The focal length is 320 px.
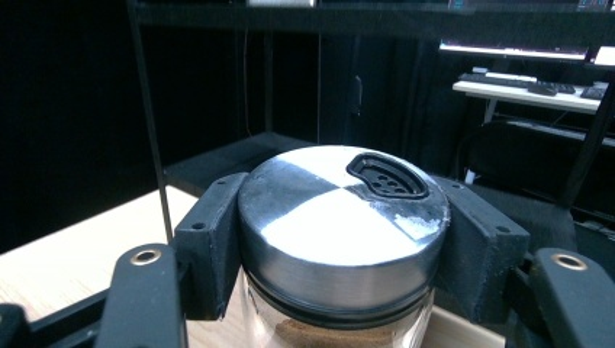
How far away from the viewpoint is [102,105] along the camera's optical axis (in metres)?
1.073

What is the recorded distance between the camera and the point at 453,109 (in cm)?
200.4

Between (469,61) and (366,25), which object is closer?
(366,25)

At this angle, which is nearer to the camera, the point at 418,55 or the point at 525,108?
the point at 525,108

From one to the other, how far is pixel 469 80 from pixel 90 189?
1.702 meters

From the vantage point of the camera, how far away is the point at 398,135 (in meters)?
2.273

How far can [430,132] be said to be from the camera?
2.135 metres

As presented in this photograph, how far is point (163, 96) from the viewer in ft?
4.183

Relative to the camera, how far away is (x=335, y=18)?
17.9cm

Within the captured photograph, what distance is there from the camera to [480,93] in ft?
4.449

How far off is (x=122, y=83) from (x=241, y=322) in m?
1.115

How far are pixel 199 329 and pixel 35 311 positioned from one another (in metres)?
0.176

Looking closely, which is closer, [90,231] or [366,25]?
[366,25]

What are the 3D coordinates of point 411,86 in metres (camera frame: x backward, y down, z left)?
(-2.119, -0.600, -0.704)

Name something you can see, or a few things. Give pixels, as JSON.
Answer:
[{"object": "brushed steel lid", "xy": [341, 224]}]

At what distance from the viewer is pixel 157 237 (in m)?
0.424

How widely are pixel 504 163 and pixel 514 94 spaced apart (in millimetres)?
900

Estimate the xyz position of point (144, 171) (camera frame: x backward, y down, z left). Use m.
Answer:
(-1.275, -0.014, 0.660)
